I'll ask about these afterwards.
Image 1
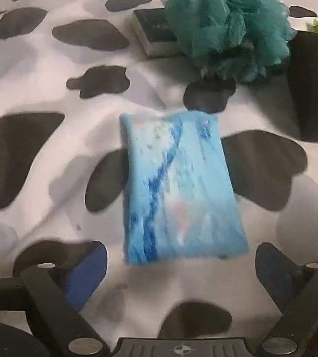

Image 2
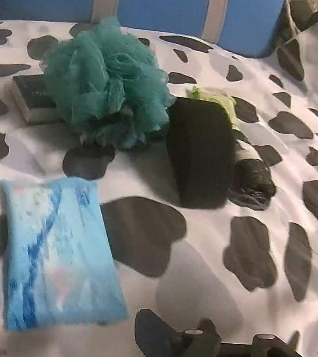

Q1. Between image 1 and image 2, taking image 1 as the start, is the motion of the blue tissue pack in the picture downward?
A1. Yes

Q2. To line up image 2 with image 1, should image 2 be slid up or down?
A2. Up

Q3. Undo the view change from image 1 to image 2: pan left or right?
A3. Left

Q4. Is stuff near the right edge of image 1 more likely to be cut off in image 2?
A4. No

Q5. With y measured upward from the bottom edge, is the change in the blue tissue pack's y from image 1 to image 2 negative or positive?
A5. Negative

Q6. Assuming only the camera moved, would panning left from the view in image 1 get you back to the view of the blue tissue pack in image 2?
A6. No

